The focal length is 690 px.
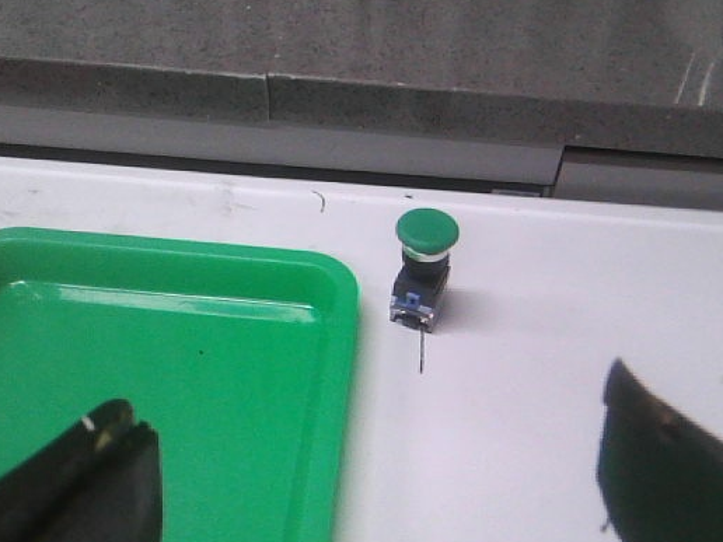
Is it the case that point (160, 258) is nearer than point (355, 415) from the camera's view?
No

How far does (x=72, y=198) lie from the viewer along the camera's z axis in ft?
1.756

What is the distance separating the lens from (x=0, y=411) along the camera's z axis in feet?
1.284

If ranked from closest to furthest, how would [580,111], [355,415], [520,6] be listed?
[355,415], [580,111], [520,6]

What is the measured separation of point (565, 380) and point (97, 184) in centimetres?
38.2

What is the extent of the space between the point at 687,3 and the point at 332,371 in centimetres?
49.0

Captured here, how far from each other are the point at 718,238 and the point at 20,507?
1.789 feet

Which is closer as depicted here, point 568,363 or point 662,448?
point 662,448

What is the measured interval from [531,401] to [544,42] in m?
0.299

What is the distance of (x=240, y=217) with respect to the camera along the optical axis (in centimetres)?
52.7

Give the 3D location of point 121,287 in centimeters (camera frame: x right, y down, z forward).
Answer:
(-16.1, 1.1, 46.3)

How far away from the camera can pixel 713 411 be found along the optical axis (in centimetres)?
41.2

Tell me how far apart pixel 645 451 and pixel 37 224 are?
0.502 meters

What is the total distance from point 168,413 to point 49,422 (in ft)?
0.211

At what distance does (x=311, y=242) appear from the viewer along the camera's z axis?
0.508 m

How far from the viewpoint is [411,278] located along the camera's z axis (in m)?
0.426

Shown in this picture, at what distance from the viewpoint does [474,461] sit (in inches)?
14.97

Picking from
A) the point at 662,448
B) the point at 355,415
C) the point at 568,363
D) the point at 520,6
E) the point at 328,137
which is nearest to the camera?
the point at 662,448

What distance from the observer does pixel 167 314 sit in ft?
1.477

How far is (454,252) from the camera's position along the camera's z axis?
19.87 inches

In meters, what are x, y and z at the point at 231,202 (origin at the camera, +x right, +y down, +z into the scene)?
(-0.102, -0.054, 0.540)

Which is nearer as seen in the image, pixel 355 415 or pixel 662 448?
pixel 662 448

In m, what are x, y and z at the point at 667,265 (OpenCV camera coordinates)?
(0.221, -0.004, 0.503)
